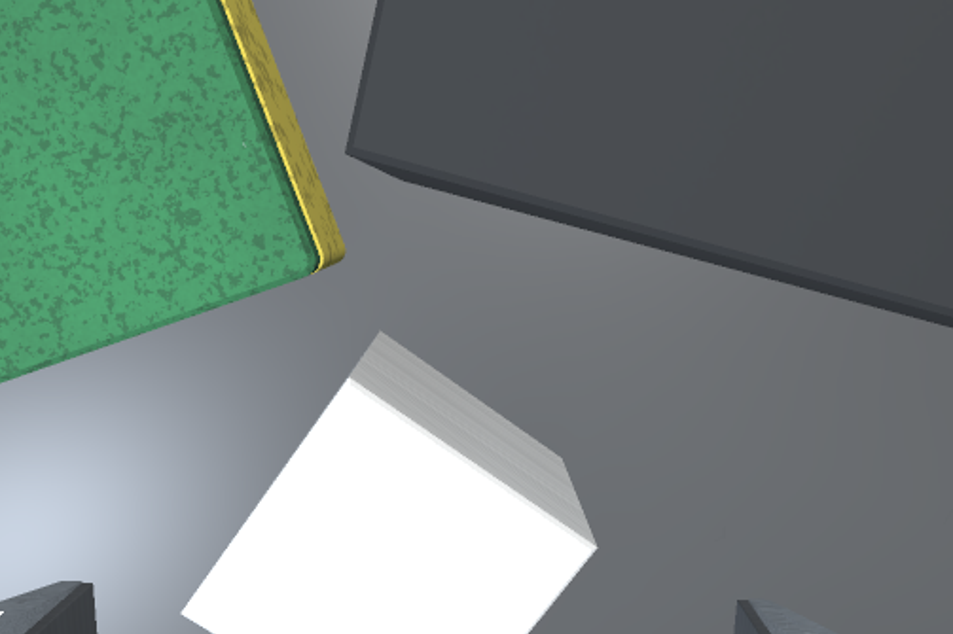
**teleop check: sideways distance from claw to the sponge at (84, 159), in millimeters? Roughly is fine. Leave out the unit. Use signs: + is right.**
-49

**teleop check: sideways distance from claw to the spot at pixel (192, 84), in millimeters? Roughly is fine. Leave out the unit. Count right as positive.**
-32

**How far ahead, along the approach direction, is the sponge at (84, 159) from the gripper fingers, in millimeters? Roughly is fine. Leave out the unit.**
8

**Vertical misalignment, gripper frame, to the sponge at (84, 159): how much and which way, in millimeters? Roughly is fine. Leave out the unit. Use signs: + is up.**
71

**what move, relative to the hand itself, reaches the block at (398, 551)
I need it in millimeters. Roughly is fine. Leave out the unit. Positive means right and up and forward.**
[-2, 12, -1]

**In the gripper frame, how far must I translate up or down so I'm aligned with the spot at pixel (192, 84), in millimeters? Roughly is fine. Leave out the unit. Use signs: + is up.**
81

